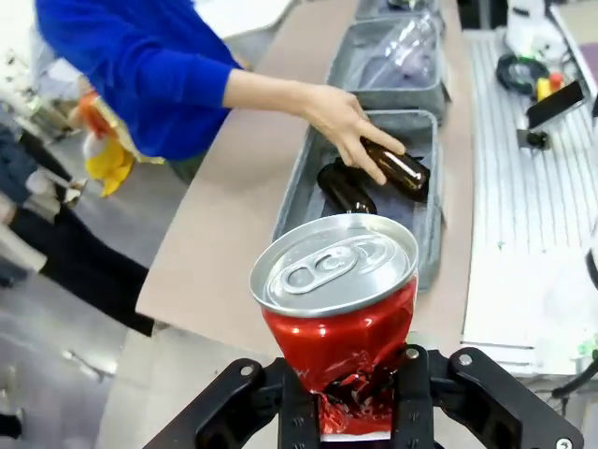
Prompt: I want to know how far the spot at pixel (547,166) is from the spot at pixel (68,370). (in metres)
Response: 2.400 metres

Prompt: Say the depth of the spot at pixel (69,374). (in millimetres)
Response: 1576 millimetres

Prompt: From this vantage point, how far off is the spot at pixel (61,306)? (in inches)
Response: 75.3 inches

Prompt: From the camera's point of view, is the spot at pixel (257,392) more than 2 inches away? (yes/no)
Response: yes

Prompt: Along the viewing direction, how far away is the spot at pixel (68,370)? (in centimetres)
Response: 159.3 centimetres

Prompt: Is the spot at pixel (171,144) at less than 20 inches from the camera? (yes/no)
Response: no

